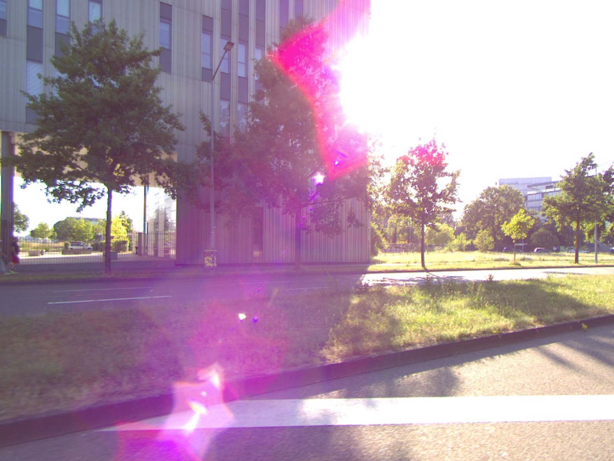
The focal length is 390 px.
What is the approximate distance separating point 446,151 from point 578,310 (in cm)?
2057

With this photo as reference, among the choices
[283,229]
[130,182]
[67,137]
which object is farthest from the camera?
[283,229]

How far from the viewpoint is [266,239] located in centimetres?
2869

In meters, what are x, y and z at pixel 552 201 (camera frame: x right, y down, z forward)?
(23.44, -2.63, 38.89)

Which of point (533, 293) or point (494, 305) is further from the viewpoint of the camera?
point (533, 293)

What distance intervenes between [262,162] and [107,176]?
22.8ft

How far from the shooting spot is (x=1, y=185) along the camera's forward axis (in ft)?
67.4

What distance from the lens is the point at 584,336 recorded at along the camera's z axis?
6.39m

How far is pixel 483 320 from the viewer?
6174mm

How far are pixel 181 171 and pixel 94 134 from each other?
13.6 feet

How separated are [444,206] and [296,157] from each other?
1204 cm

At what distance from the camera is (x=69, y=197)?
15.8 metres

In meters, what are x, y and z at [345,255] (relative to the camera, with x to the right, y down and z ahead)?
(3.15, 2.00, 32.54)

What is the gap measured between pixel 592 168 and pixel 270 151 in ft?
143

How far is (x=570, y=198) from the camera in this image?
123ft

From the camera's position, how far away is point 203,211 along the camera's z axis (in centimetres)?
2611

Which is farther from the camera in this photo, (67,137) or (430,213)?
(430,213)

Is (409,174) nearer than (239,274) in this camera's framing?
No

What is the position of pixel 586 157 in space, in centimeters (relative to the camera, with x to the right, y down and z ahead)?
(2578, -650, 3773)

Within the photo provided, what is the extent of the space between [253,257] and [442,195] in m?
13.6

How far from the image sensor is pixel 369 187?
22425 millimetres

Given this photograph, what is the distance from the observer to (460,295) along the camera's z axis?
892 cm

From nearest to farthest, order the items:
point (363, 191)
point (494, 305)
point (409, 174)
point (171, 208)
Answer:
point (494, 305)
point (363, 191)
point (171, 208)
point (409, 174)
